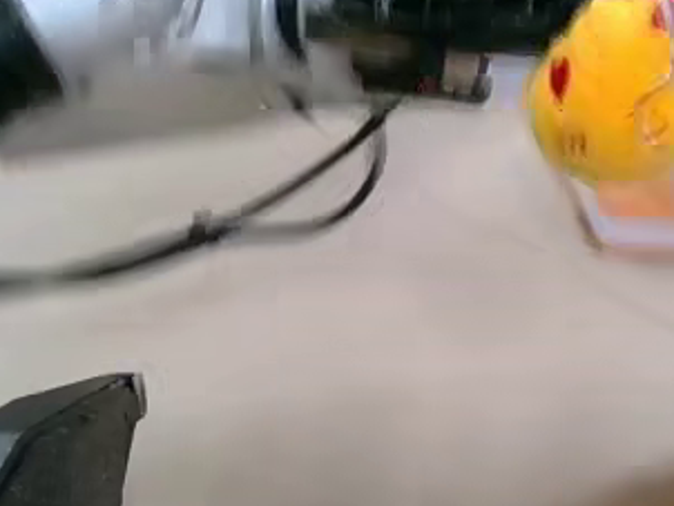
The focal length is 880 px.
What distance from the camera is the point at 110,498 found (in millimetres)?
95

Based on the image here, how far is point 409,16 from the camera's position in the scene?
0.952 feet

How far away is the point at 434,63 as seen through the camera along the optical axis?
300 mm

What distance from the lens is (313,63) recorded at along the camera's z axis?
0.319m

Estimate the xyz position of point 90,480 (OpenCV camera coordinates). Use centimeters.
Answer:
(-2.5, 2.3, 8.9)

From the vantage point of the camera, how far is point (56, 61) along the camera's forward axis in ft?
1.004

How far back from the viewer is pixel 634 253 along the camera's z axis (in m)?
0.555

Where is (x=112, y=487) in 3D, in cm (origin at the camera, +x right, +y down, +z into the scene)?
(-2.5, 2.6, 9.6)

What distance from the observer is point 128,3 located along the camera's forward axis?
11.96 inches

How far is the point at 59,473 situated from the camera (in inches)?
3.11

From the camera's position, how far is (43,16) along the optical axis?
0.299m

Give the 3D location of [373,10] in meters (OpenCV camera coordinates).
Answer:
(0.012, -0.077, 0.293)
